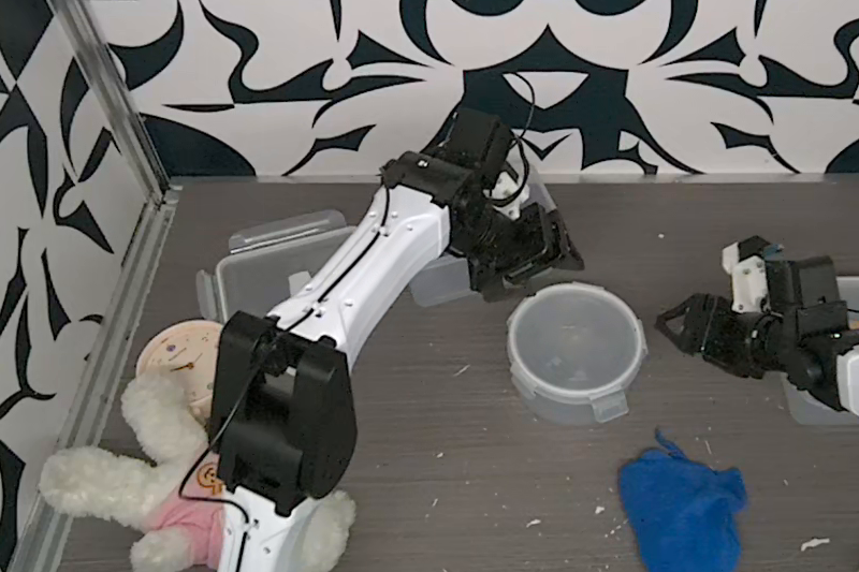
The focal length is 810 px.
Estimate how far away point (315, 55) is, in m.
1.102
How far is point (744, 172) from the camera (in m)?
1.268
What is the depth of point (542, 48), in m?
1.101
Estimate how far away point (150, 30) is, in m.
1.070
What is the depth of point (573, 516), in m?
0.906
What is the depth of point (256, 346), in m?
0.562
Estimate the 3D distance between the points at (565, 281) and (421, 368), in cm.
21.2
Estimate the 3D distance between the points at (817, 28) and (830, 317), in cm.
49.6
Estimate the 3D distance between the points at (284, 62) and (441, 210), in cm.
55.6
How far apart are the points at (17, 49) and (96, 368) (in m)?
0.412
